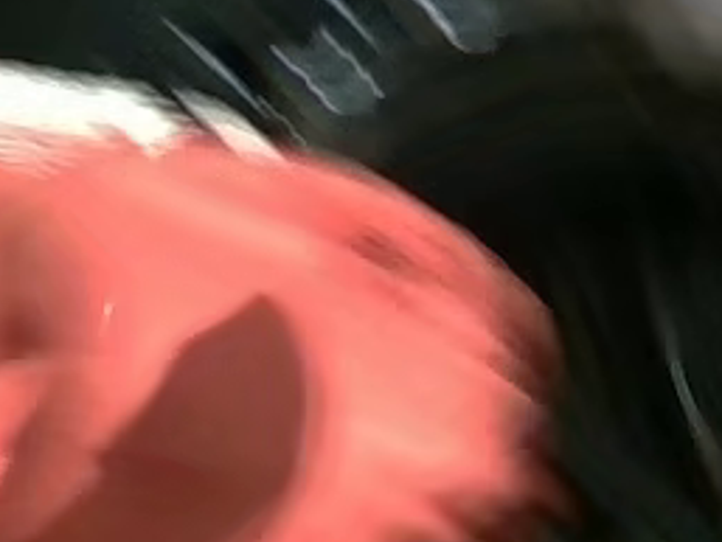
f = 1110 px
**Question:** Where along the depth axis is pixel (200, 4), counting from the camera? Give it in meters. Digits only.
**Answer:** 0.359

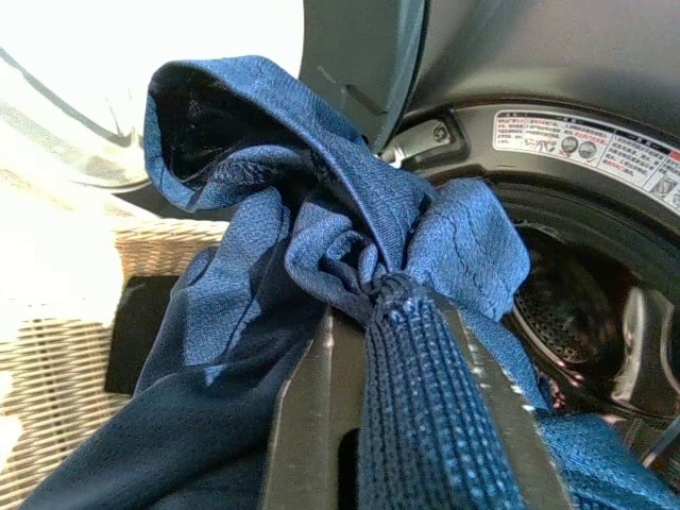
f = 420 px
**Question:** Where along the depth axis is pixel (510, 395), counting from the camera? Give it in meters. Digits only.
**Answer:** 0.066

